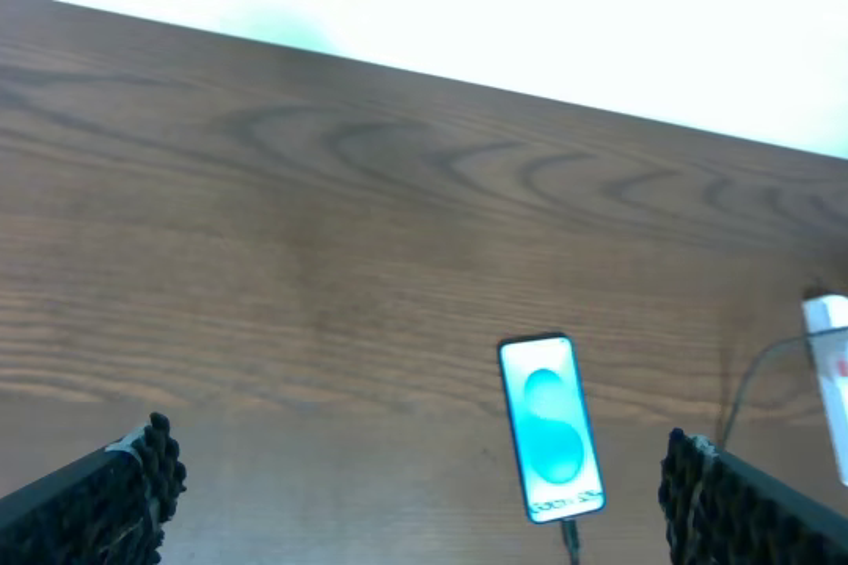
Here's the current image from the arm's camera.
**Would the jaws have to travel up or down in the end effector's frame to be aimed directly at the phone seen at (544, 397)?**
down

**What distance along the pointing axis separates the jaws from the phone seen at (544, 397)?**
0.303 m

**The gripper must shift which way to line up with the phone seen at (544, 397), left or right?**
right

